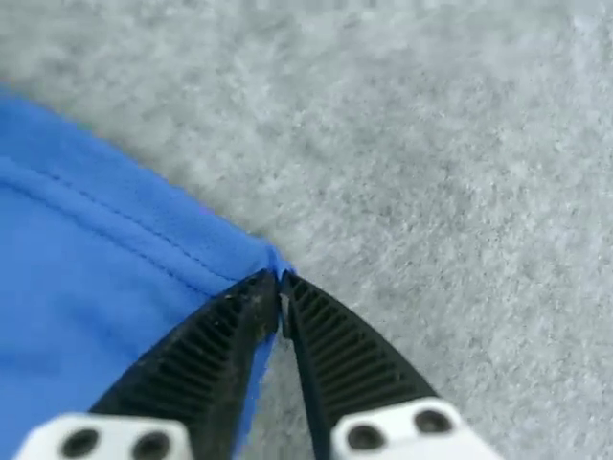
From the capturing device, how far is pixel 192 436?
0.077m

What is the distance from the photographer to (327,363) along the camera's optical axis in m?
0.095

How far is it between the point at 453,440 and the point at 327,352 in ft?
0.105

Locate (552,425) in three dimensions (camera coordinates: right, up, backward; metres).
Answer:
(0.118, -0.095, -0.204)

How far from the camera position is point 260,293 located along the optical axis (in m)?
0.120

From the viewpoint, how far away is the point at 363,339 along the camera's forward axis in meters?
0.101

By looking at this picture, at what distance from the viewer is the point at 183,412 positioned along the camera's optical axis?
0.271 feet

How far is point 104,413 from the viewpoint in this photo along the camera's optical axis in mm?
81

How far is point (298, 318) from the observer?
10.9 cm

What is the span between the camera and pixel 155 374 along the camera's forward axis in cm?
9.0

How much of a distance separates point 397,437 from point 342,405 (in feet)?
0.043

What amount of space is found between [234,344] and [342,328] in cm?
2.6

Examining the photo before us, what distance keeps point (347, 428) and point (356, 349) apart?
2.4cm

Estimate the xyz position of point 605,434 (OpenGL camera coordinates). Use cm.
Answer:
(15.4, -10.6, -21.8)

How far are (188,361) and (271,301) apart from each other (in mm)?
37

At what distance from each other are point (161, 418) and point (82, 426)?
13 millimetres

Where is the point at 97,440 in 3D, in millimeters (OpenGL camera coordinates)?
(-35, -37, -74)

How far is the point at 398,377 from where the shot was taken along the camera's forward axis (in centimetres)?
9.1
